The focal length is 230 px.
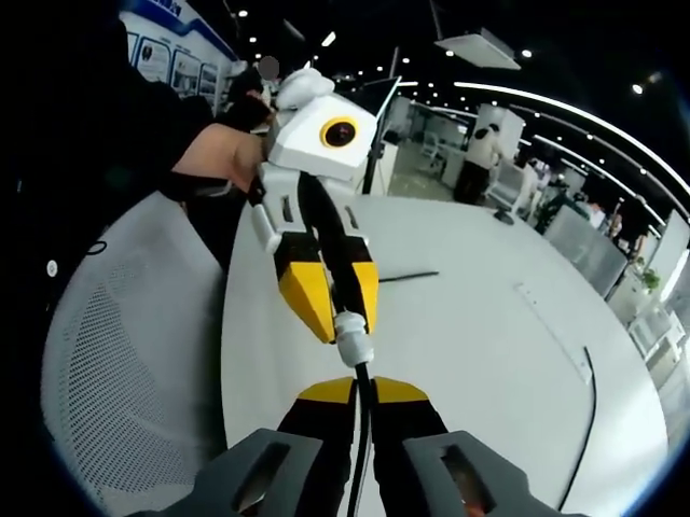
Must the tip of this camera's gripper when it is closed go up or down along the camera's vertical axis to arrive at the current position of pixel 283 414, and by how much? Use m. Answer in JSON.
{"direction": "down", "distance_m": 0.088}

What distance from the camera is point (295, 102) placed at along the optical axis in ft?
0.471

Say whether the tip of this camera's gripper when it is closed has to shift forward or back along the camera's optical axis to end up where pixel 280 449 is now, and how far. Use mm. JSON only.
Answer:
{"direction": "back", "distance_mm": 78}

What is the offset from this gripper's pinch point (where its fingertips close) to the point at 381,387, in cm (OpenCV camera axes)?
(0.8, -0.8, -3.3)

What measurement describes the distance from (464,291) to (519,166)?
2.651m

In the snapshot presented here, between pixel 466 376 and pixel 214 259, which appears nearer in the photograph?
pixel 466 376

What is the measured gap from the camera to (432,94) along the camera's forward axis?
4.115 metres

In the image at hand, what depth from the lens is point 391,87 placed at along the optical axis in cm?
48.7

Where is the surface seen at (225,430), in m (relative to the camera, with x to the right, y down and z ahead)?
(-0.129, 0.164, 0.160)

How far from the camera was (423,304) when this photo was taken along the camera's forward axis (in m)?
0.354

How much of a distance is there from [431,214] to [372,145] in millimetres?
316

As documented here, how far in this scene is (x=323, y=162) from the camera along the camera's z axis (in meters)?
0.171

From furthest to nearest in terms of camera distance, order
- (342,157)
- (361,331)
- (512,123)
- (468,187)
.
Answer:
(512,123) > (468,187) > (342,157) > (361,331)

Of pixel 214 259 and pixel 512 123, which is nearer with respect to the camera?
pixel 214 259

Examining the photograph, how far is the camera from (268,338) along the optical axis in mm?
261

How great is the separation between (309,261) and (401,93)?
19.179 ft

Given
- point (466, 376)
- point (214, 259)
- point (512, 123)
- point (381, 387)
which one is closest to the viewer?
point (381, 387)

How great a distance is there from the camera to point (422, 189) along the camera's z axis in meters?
3.426

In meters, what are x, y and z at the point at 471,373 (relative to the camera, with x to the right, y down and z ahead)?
(0.161, 0.144, 0.260)

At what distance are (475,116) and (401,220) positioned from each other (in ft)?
19.159

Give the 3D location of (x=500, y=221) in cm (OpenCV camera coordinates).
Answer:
(60.0, -19.1, 78.7)

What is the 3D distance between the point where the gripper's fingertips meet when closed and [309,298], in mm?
53

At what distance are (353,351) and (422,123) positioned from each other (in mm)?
5669

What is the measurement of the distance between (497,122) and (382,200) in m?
5.548

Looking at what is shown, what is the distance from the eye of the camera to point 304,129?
14.7cm

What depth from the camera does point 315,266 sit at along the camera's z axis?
0.450 feet

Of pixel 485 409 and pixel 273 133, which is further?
pixel 485 409
